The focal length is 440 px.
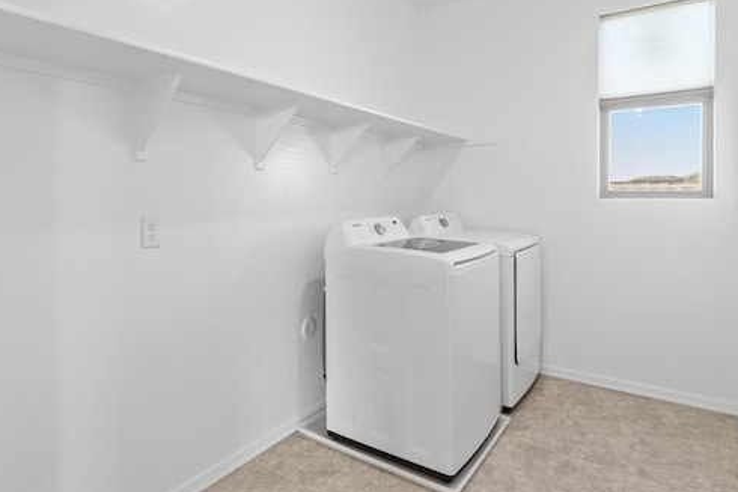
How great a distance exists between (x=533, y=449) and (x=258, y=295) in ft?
4.99

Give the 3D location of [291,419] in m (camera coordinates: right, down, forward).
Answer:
(-0.41, 0.89, 2.32)

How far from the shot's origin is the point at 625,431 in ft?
8.02

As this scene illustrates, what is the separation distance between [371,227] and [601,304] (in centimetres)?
168

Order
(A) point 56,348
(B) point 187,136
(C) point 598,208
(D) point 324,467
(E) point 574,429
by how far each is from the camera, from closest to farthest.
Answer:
(A) point 56,348, (B) point 187,136, (D) point 324,467, (E) point 574,429, (C) point 598,208

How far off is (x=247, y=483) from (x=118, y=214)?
4.09 ft

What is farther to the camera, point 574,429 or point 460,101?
point 460,101

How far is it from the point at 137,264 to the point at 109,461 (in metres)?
0.69

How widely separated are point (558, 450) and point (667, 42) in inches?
95.8

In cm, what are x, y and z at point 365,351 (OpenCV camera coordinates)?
(-3, 49, 210)

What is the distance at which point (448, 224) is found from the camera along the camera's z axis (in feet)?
9.89

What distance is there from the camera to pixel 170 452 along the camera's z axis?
173cm

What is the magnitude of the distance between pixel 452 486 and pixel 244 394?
3.20 ft

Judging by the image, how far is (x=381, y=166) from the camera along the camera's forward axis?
9.66 feet

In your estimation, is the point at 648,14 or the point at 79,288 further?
the point at 648,14

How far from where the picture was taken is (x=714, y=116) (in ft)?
8.50

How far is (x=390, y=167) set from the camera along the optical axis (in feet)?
9.70

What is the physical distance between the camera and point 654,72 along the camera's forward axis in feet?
9.07

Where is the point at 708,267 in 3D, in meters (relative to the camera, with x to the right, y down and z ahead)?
(1.93, 0.11, 2.67)

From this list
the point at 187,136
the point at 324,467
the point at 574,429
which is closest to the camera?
the point at 187,136

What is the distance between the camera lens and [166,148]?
1624mm

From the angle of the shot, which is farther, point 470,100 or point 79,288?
point 470,100

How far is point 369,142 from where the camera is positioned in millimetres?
2803
